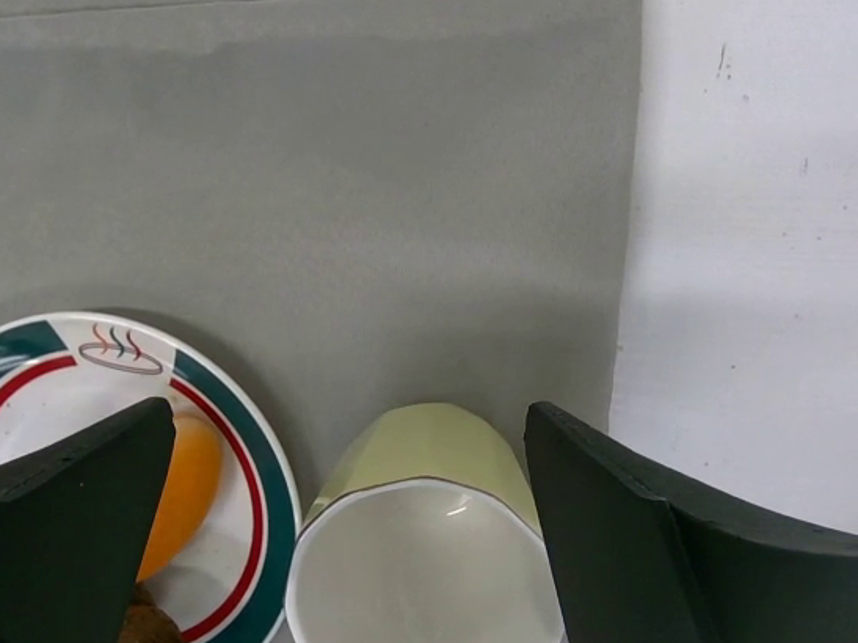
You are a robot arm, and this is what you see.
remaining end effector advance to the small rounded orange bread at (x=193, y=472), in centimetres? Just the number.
5

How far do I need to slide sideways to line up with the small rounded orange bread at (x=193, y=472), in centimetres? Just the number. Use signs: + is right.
-7

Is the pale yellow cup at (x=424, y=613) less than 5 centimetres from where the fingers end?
no

